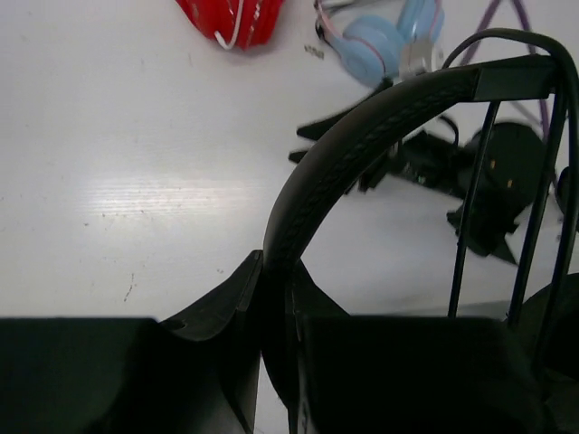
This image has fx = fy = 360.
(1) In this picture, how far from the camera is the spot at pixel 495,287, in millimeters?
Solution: About 539 millimeters
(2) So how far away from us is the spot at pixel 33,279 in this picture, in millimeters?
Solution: About 468 millimeters
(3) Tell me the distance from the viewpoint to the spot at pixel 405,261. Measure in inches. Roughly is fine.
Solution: About 21 inches
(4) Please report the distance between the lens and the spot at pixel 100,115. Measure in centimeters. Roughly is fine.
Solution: About 47 centimeters
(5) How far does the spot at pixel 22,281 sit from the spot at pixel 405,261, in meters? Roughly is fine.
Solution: About 0.53 meters
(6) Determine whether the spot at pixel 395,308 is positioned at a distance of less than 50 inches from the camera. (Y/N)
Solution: Y
